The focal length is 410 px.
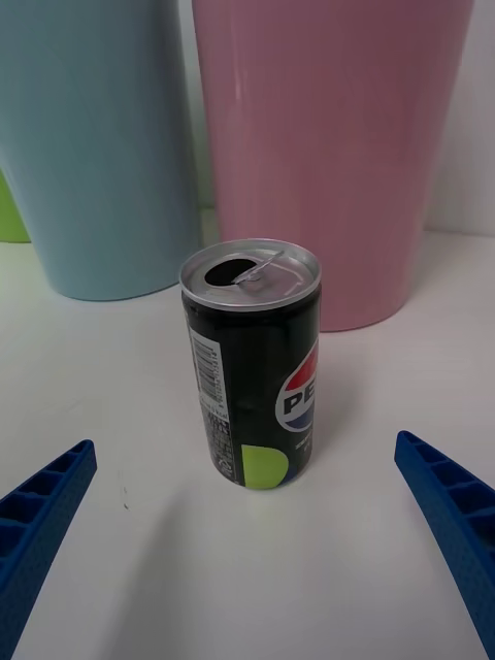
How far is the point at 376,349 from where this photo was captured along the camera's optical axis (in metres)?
0.265

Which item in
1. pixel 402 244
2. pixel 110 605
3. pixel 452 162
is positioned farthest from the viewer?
pixel 452 162

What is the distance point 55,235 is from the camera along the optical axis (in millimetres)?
305

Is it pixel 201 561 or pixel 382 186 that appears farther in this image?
pixel 382 186

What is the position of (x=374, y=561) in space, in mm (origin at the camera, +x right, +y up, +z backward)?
(53, -91, -160)

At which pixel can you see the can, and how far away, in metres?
(253, 361), 0.141 metres

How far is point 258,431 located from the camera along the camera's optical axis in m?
0.164

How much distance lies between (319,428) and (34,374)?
0.613 ft

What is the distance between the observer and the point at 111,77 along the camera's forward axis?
248 millimetres

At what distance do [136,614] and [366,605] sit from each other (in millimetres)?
86

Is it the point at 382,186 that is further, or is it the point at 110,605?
the point at 382,186

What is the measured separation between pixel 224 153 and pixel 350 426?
173 mm

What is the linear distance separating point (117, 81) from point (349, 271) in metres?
0.188

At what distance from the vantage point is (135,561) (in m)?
0.166

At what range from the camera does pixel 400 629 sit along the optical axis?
14.1 centimetres

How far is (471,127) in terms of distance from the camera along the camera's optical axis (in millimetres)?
349

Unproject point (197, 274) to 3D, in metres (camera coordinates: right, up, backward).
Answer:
(-0.017, 0.022, -0.153)

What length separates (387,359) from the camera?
0.843 feet
